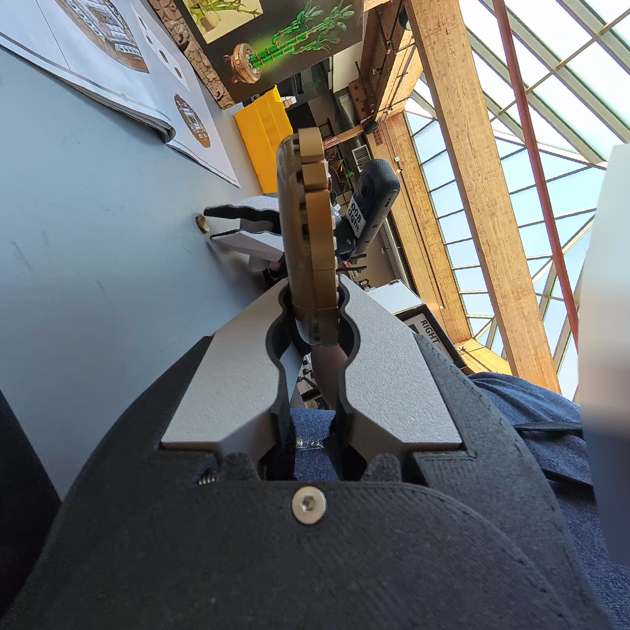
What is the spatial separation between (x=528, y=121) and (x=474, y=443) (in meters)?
5.541

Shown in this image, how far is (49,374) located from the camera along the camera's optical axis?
0.322ft

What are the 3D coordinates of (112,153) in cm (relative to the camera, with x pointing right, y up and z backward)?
(-11.9, 9.6, -16.8)

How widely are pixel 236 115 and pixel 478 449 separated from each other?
708 millimetres

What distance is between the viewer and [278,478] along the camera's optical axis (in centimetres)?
19.6

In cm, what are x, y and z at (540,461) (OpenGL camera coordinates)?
(18.1, -11.7, -23.3)

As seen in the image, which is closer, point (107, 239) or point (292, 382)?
point (107, 239)

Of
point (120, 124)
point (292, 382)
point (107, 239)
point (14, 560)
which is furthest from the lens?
point (292, 382)

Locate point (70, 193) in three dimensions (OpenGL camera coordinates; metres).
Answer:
(-0.111, 0.056, -0.130)

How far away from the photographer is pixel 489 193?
4132 millimetres

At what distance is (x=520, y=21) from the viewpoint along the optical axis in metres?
4.321

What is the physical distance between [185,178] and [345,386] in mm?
260

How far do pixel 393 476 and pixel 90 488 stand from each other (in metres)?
0.059

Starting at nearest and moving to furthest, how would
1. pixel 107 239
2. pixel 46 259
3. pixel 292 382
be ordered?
pixel 46 259 < pixel 107 239 < pixel 292 382

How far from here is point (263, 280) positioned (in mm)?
386

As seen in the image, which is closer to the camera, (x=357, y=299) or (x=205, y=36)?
(x=357, y=299)

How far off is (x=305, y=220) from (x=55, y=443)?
0.107m

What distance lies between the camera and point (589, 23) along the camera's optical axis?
143.76 inches

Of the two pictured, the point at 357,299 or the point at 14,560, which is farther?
the point at 357,299

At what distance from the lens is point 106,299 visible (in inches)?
5.12

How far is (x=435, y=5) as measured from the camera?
3664mm

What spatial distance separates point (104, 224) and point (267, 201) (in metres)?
0.175

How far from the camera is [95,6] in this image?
0.178 meters
